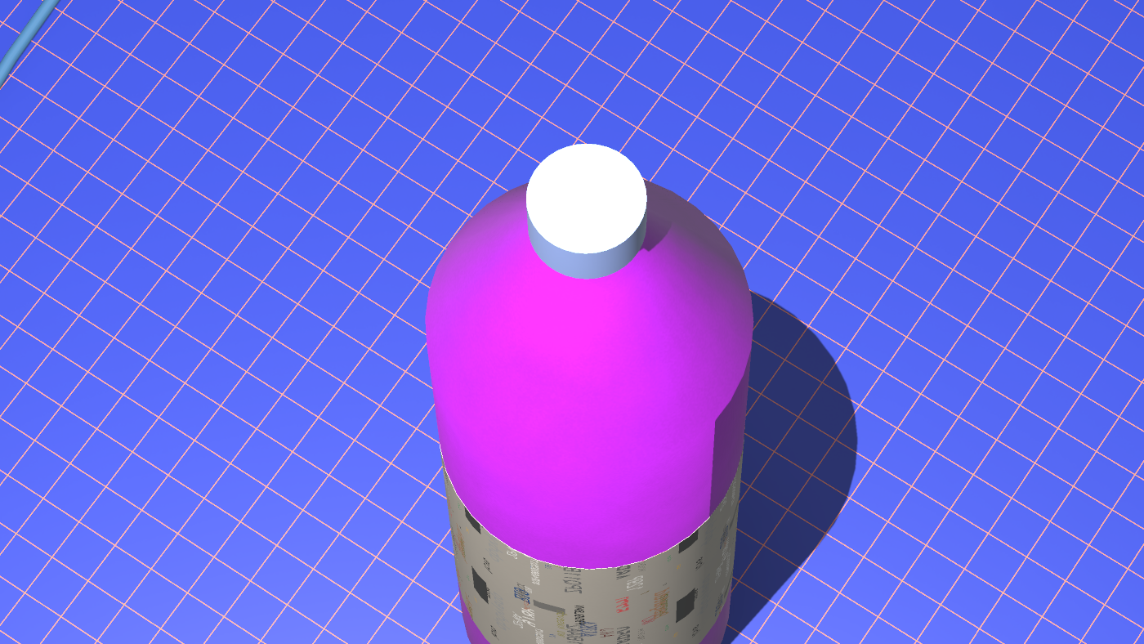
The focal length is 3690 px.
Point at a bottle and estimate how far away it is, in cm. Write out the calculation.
Pixel: (591, 409)
Opposite edges: (433, 393), (747, 393)
Size in the image = 747 - 433 = 314 px
Physical size ≈ 8.4 cm
Depth = focal length * physical size / size in the image = 3690 * 8.4 / 314 = 98.7 cm
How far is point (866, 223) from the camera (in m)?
1.253
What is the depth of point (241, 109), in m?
1.272
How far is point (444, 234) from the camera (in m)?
1.253
